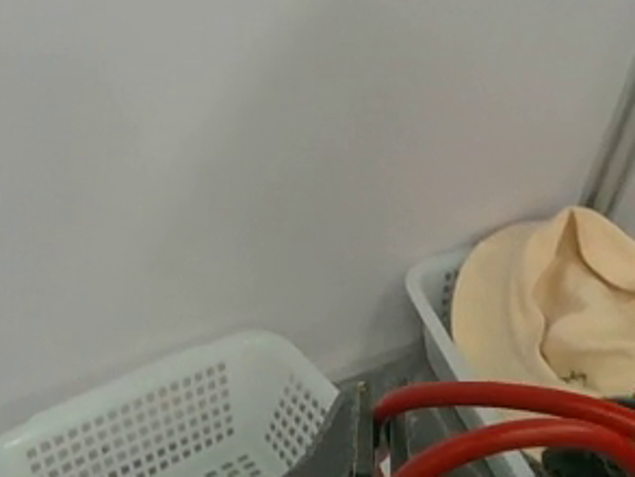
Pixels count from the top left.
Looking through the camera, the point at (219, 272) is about 26.4 inches away.
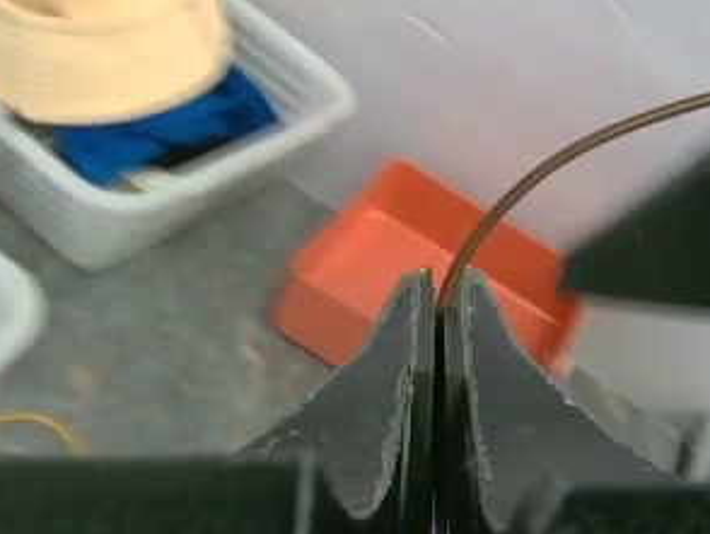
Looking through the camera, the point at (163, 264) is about 27.1 inches away.
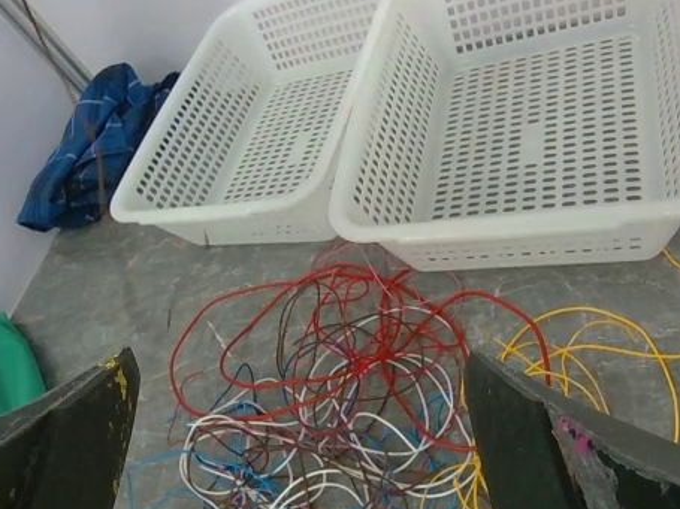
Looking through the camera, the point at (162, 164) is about 25.7 inches away.
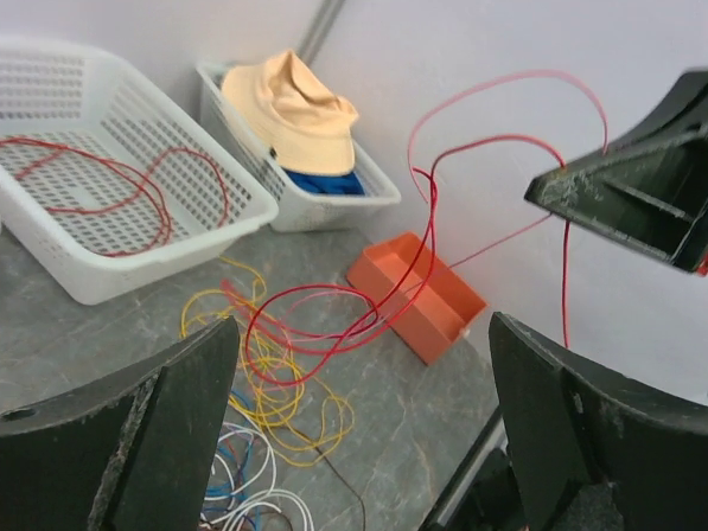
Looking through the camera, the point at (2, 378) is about 15.0 inches away.
